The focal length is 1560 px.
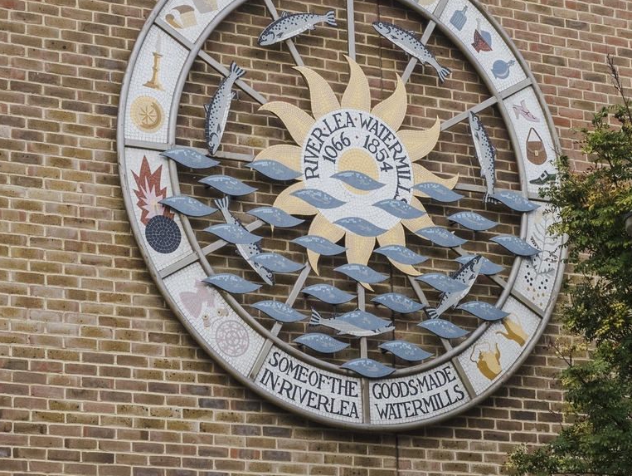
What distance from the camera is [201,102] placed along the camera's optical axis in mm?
11696

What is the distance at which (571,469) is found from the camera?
10.3 metres

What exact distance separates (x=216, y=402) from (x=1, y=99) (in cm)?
262

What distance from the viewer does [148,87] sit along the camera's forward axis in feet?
37.6

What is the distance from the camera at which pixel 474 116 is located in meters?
12.6

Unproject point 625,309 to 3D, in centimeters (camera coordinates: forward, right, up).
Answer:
(1014, 202, -47)

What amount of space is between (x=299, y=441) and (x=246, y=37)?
10.2ft

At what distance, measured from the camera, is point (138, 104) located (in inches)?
448

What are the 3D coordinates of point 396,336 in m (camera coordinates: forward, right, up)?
(11.81, 0.60, -0.75)

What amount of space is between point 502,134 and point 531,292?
135cm

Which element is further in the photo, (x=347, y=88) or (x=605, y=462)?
(x=347, y=88)

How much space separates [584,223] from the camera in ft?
34.4

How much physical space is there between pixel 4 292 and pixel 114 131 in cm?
147

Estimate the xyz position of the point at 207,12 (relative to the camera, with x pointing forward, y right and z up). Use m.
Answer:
(11.82, -0.82, 1.70)

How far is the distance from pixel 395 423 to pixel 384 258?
4.20ft

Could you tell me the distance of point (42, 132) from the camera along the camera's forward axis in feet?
36.5

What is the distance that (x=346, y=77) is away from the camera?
12284 millimetres

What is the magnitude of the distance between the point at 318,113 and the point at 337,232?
95cm

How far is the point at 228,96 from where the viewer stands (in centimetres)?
1168
